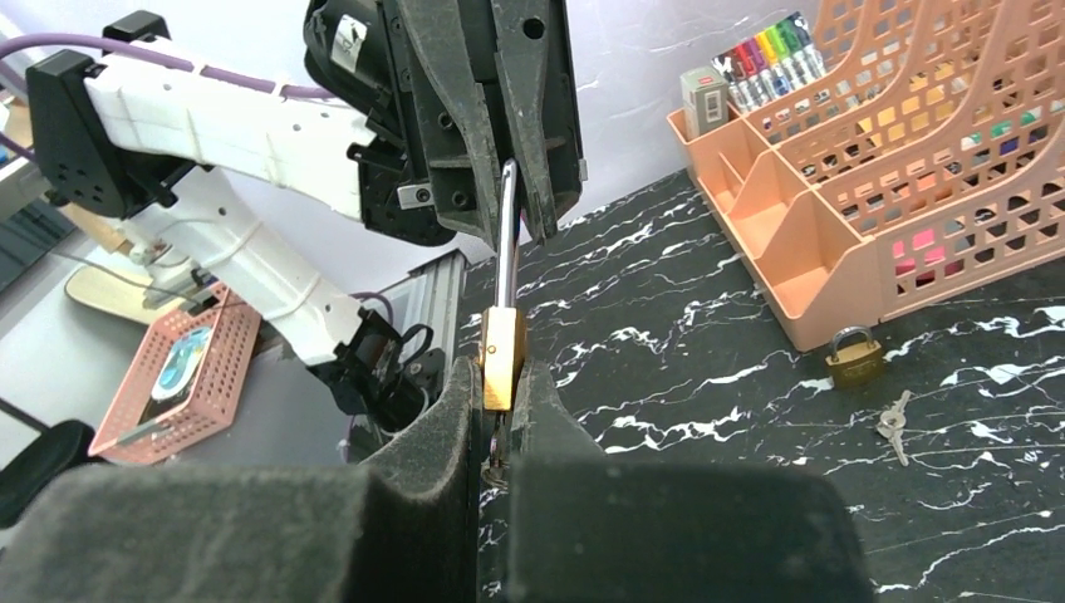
(1) Hey, can you tell me if the brass padlock is narrower than 2 inches? Return JSON.
Solution: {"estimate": true}
(2) Say right or left: which way should the brass padlock move to be centred horizontally in this photo? Return JSON.
Solution: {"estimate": "left"}
(3) Work out the camera-relative left/right, up/down and forward/back move that takes the peach plastic slotted organiser near (948, 170) to the spot where the brass padlock near (855, 361) is. (Unit: inches) Count right and up and forward as positive. Return JSON.
Solution: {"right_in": -5.4, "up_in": -6.3, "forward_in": -3.5}
